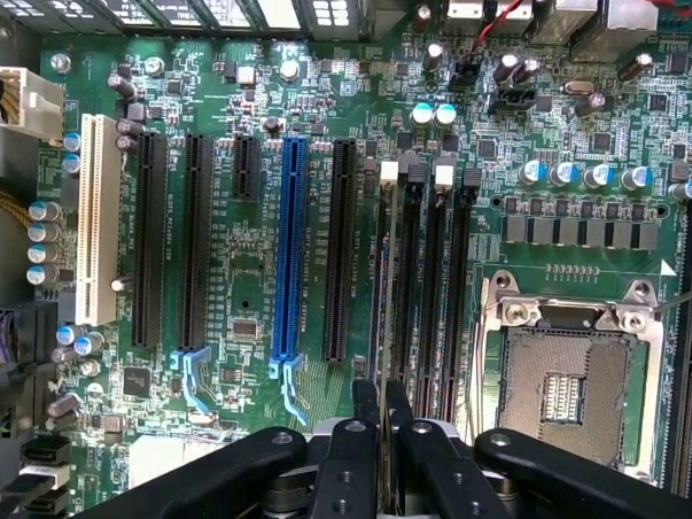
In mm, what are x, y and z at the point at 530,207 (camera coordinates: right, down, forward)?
(76, -21, 185)

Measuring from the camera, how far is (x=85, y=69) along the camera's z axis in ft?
0.634

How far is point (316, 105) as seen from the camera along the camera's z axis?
19.0 cm

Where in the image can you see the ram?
(386, 370)

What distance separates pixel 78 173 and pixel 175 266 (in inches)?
2.22

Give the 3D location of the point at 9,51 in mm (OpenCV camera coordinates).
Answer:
(-141, -87, 187)

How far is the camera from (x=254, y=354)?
0.194 meters

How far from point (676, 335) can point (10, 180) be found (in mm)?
286

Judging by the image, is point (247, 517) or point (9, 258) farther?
point (9, 258)

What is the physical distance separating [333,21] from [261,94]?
0.042 metres

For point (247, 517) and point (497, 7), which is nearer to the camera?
point (247, 517)

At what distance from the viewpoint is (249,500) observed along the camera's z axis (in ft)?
0.304

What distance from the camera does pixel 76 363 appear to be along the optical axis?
198 millimetres

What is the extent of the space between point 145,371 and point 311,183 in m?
0.110

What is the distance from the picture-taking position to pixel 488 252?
0.187 meters

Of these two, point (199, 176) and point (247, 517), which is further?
point (199, 176)

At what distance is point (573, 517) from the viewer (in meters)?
0.087

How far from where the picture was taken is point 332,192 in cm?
18.3
